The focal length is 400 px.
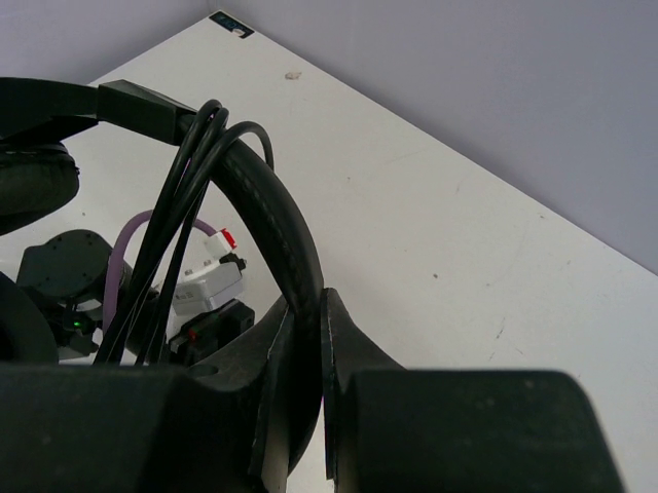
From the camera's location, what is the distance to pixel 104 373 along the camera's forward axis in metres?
0.033

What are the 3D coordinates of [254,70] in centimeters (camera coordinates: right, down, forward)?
(-14.4, -35.2, 77.2)

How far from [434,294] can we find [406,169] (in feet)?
0.722

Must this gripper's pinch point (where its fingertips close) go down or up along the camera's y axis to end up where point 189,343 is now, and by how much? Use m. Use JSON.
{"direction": "down", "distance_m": 0.053}

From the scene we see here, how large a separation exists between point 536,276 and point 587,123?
21.2cm

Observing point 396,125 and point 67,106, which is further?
point 396,125

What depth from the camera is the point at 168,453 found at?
1.33 inches

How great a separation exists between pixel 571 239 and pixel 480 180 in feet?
0.531

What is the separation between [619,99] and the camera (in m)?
0.470

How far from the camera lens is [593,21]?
0.437 m

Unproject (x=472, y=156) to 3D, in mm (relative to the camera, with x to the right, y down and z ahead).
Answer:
(242, -162, 678)

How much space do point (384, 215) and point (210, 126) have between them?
1.710ft

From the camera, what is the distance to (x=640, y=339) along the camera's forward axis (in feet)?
1.729

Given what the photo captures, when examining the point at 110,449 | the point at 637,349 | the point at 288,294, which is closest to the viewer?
the point at 110,449

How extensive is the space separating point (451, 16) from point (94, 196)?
1.931 feet

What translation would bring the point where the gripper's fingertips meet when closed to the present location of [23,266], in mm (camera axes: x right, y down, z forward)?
(-220, -6, 145)

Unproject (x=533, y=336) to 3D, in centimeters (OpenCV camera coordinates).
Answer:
(26.8, 11.1, 52.7)

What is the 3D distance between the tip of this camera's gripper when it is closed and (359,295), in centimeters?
40.7

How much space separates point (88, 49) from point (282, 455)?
88.9 cm

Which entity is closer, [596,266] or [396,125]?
[596,266]

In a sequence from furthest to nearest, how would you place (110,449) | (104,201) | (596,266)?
(104,201) → (596,266) → (110,449)

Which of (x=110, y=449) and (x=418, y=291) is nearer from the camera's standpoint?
(x=110, y=449)

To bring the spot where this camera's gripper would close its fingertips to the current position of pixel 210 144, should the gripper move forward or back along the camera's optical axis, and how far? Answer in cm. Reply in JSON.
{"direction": "back", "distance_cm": 4.2}

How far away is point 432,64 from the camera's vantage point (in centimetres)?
61.5

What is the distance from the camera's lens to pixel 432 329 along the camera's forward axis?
53.0 cm

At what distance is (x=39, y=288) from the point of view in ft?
0.939

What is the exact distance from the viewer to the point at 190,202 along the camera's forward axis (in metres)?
0.110
